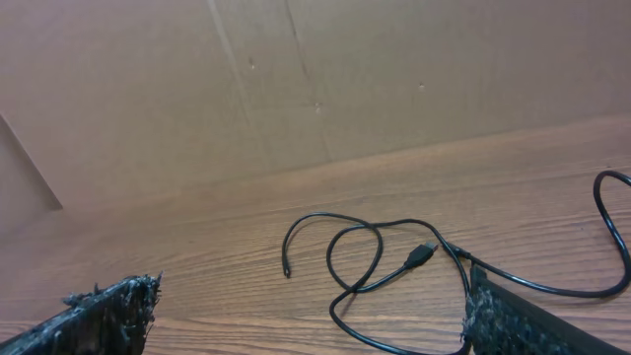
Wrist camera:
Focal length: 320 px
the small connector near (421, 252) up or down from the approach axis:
Down
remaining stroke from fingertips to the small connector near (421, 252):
21.1 centimetres
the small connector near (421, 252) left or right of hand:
Right
